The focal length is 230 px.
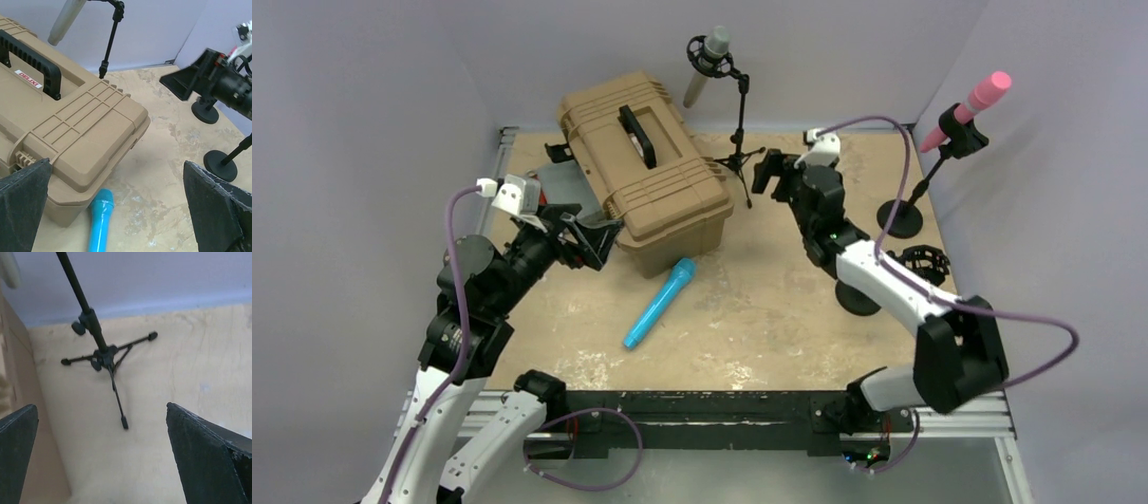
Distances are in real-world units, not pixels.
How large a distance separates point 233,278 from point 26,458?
1.576 ft

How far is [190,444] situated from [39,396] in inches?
13.92

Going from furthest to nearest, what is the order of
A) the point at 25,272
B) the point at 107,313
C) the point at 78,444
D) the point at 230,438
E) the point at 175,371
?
1. the point at 107,313
2. the point at 25,272
3. the point at 175,371
4. the point at 78,444
5. the point at 230,438

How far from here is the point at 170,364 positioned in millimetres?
422

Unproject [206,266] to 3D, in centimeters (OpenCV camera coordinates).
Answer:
(14.3, -20.3, 42.9)

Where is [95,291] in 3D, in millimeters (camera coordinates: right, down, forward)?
(-65, -184, 485)

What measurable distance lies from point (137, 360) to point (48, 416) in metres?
0.196

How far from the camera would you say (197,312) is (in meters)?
0.471

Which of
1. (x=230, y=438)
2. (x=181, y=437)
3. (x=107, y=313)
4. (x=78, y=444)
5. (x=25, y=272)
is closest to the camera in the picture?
(x=230, y=438)

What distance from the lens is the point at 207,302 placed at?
481 mm

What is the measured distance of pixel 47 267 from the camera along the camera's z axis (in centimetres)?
43.6

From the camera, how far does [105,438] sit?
372mm

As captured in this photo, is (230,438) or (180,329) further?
(180,329)

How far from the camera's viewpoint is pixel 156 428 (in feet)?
1.206

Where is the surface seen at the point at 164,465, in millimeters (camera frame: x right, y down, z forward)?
(55, 129, 338)

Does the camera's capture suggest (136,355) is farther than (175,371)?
Yes

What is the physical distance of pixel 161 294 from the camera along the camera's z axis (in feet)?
1.595

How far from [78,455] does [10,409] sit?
0.610 ft

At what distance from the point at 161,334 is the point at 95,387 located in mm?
168

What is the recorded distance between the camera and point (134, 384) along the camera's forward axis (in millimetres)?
414

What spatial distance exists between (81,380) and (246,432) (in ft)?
0.940

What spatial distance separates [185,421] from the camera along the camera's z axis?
0.119m

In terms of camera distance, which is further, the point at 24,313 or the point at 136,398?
the point at 24,313
